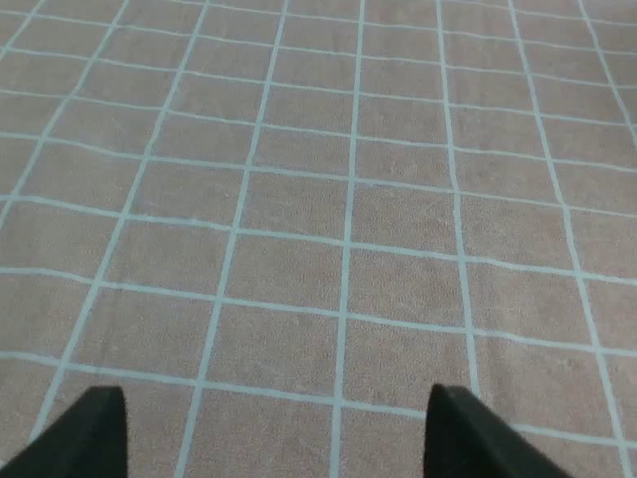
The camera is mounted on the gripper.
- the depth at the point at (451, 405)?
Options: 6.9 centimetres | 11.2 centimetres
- 11.2 centimetres
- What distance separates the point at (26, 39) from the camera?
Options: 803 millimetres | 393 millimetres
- 393 millimetres
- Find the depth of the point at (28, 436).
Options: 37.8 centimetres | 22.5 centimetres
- 22.5 centimetres
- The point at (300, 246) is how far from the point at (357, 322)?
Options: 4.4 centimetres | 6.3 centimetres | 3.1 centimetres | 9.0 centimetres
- 4.4 centimetres
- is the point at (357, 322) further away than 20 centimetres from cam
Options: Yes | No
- Yes
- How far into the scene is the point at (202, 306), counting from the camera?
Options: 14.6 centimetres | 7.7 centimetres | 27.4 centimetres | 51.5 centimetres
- 27.4 centimetres
